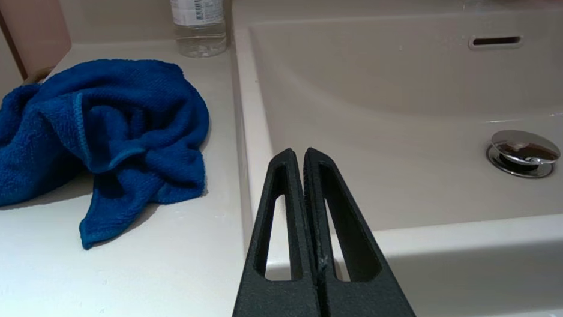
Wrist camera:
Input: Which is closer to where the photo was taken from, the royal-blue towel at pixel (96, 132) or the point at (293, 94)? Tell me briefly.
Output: the royal-blue towel at pixel (96, 132)
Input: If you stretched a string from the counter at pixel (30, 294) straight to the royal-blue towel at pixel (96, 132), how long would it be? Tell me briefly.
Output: ~10.3 centimetres
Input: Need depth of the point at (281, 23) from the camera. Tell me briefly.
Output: Maybe 43.4 centimetres.
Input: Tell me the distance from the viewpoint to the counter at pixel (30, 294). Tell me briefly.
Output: I'd estimate 19.9 centimetres.
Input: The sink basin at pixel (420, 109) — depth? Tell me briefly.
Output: That's 48.9 centimetres.
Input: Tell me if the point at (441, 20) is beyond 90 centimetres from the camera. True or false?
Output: false
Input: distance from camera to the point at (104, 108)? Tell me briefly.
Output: Its depth is about 27.1 centimetres.
